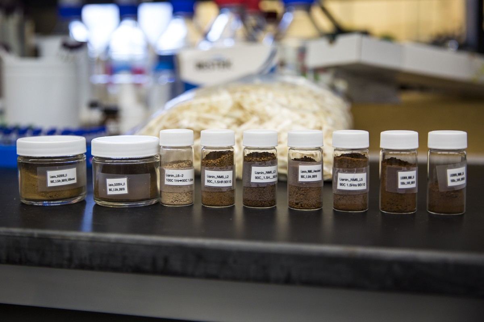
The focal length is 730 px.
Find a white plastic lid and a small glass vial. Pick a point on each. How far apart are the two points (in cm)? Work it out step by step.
White plastic lid: at (51, 145), depth ~ 54.2 cm
Small glass vial: at (447, 172), depth ~ 51.7 cm
Gap across the image ~ 29.0 cm
Depth gap = 54.2 - 51.7 = 2.5 cm
Distance = sqrt(gap across the image**2 + depth gap**2) = sqrt(29.0**2 + 2.5**2) = 29.1 cm
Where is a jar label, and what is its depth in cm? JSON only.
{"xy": [61, 177], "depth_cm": 54.7}
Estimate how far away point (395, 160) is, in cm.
52.7
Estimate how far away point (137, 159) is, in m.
0.54
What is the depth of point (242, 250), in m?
0.46
